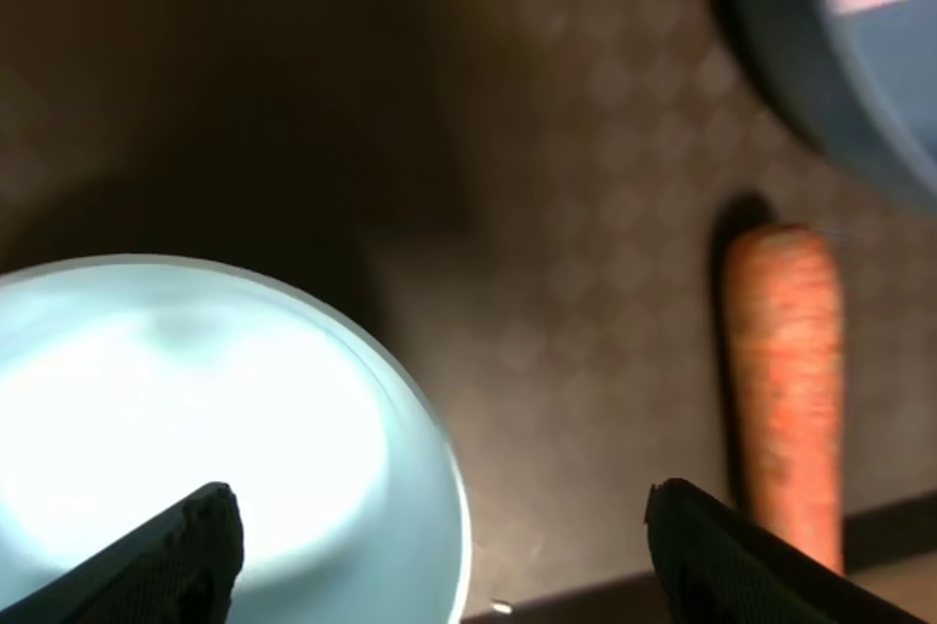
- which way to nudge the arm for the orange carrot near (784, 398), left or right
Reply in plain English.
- Horizontally, the orange carrot near (784, 398) is offset from the gripper to the right.
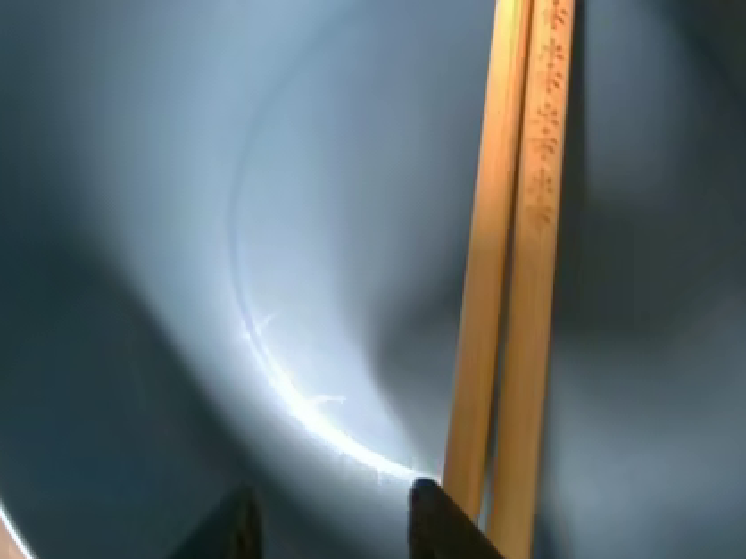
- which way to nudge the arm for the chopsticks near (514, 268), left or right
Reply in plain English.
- Horizontally, the chopsticks near (514, 268) is offset from the gripper to the right.
